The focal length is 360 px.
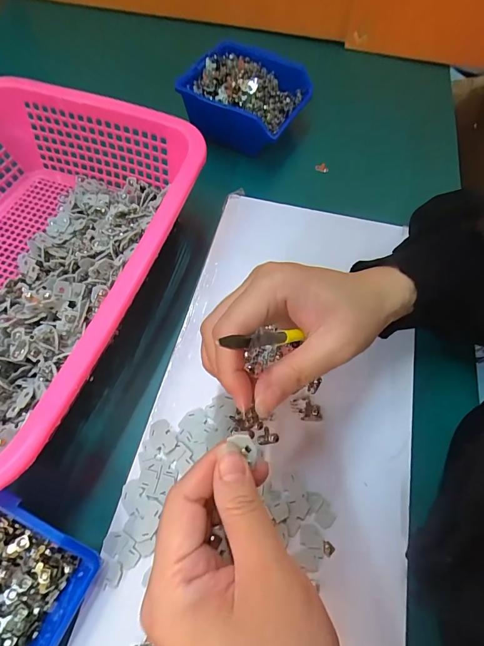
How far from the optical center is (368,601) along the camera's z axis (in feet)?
0.77

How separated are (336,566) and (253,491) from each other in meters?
0.13

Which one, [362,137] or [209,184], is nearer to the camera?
[209,184]

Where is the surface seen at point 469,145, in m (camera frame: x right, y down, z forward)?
(0.483, -0.376, 0.761)

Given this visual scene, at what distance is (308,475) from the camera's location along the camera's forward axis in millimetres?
269

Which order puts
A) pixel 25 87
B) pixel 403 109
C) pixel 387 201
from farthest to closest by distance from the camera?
pixel 387 201 → pixel 403 109 → pixel 25 87

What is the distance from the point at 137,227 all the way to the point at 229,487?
0.25 m

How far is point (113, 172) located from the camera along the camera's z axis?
0.40 meters

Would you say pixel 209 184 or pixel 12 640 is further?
pixel 209 184

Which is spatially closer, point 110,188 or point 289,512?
point 289,512

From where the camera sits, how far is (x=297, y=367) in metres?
0.19

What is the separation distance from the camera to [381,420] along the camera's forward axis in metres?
0.29

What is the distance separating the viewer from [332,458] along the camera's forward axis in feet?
0.90

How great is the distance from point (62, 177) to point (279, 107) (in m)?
0.27

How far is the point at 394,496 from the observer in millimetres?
265

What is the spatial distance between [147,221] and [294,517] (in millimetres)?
275

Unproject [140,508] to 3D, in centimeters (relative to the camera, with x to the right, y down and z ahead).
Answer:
(-7.2, 13.2, 25.6)

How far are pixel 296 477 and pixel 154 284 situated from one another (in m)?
0.22

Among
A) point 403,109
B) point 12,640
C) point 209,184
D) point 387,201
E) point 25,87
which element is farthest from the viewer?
point 387,201

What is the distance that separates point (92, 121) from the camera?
36.1cm

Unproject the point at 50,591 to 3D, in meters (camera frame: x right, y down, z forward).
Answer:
(-0.125, 0.175, 0.235)

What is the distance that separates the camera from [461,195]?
299 millimetres

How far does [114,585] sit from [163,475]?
0.234 ft
